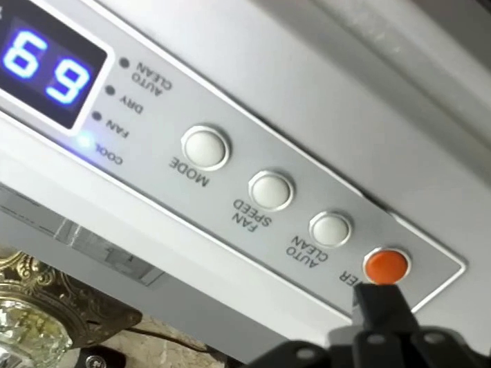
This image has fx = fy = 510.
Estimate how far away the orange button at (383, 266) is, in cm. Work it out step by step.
True size ≈ 1.8 cm
Edge pixels: (362, 266), (411, 266)
Apparent size = 411 - 362 = 49 px
Depth = focal length * true size / apparent size = 510 * 1.8 / 49 = 18.7 cm
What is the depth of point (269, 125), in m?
0.166
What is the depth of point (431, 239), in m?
0.187
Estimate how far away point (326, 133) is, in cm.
16.7
